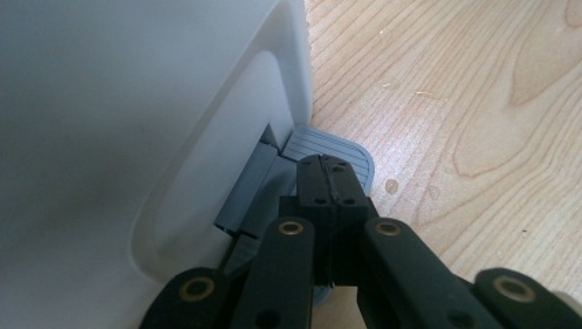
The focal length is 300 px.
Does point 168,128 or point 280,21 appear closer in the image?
point 168,128

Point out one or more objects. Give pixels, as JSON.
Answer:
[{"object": "grey ribbed foot pedal", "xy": [330, 151]}]

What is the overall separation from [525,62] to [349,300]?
0.135 m

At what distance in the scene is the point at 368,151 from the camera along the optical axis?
124 mm

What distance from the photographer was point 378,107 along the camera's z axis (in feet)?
0.459

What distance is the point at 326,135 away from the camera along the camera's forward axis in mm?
128

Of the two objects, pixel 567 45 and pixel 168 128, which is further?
pixel 567 45

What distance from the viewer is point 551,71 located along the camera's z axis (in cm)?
13.4

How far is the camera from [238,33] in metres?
0.070

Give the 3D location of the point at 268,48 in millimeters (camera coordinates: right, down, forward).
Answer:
(-7, -33, 85)

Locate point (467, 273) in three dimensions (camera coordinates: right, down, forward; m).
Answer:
(0.063, 0.039, 0.105)

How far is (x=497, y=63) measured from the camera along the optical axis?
14.0 cm

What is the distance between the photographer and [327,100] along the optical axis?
0.479 ft

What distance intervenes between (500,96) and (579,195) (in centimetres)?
4.9

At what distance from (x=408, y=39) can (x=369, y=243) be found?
131mm

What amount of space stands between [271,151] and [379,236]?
0.052 metres

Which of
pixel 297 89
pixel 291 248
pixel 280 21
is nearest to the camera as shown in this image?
pixel 291 248

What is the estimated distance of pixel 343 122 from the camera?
0.457 feet
